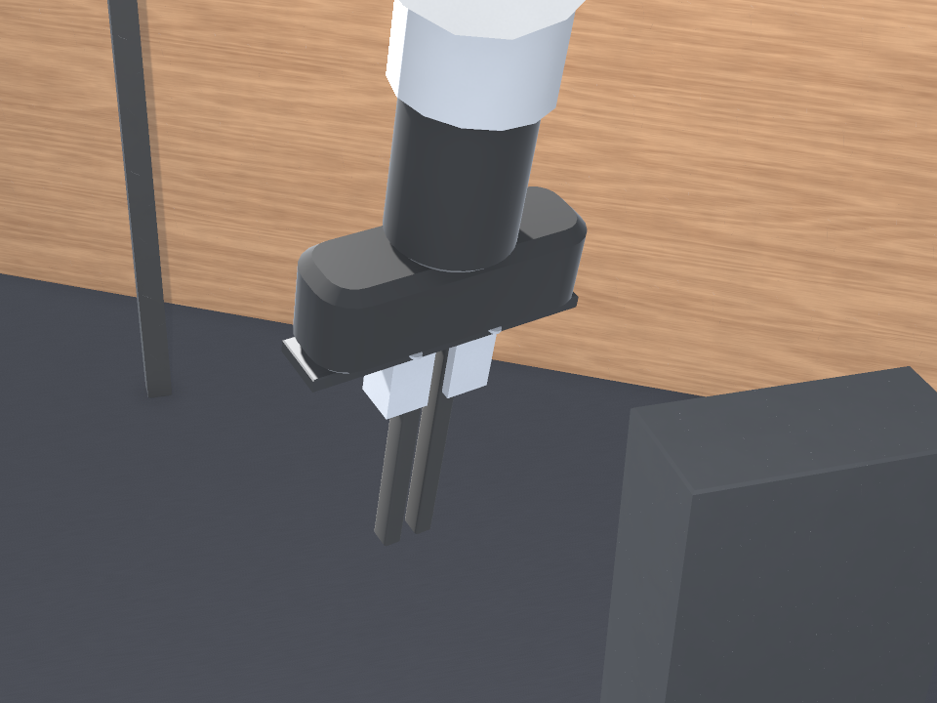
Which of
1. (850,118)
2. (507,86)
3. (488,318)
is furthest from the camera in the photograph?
(850,118)

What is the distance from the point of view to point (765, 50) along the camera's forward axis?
2.744 meters

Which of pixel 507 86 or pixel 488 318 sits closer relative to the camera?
pixel 507 86

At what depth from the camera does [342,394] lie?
311.4 centimetres

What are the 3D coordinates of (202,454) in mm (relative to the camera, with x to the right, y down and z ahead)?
(-525, 203, 2916)

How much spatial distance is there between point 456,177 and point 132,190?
246.1cm

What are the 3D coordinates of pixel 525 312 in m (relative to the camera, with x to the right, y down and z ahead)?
(0.021, -0.014, 0.537)

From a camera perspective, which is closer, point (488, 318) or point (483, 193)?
point (483, 193)

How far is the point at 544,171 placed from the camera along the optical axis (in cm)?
299.3

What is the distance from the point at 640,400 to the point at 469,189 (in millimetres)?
2684

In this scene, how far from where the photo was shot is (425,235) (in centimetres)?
48.8

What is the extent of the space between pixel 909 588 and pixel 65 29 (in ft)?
6.877

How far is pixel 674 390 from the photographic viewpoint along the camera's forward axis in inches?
124.52

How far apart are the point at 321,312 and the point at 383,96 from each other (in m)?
2.572

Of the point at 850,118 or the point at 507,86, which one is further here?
the point at 850,118

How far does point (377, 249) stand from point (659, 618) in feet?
5.047

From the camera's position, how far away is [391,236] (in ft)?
1.641

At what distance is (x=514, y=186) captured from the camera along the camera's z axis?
48.2cm

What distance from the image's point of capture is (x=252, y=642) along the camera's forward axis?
2461 mm

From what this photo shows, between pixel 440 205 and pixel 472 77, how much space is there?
0.171 ft

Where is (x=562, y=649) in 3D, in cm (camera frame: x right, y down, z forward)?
(15.7, 49.8, 246.9)

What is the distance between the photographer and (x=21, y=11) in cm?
314.7

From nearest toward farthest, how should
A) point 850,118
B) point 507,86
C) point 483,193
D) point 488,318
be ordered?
point 507,86 < point 483,193 < point 488,318 < point 850,118
